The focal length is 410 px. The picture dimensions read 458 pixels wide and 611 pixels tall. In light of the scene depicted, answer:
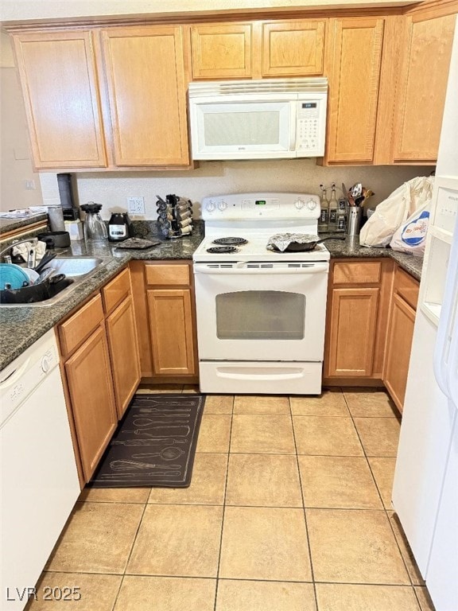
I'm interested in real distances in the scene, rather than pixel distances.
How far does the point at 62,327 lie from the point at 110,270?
58cm

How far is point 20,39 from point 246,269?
71.7 inches

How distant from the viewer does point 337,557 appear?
156 cm

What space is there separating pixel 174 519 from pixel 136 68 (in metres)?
2.35

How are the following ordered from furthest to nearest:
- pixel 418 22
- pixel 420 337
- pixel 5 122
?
1. pixel 5 122
2. pixel 418 22
3. pixel 420 337

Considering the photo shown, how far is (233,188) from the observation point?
2.85 m

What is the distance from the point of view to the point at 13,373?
1237mm

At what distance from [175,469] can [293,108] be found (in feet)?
6.64

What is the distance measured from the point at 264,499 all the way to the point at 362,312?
47.7 inches

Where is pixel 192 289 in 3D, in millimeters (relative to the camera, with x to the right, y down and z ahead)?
(-220, -97, 2459)

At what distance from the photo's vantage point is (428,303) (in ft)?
4.57

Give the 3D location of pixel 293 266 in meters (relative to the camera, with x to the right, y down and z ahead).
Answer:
(0.36, -0.22, 2.30)

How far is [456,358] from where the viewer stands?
1.04m

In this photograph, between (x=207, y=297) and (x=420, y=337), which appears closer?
(x=420, y=337)

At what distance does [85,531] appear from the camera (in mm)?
1701

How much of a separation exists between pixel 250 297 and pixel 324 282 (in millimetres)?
430

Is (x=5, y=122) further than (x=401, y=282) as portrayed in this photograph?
Yes

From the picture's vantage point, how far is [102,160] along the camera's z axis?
2531 millimetres

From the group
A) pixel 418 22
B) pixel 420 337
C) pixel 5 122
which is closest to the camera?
pixel 420 337

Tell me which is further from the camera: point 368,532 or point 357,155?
point 357,155

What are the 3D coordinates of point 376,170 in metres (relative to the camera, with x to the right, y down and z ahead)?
(0.99, -0.90, 2.76)

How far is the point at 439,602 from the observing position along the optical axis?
4.07ft

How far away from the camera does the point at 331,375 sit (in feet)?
8.52
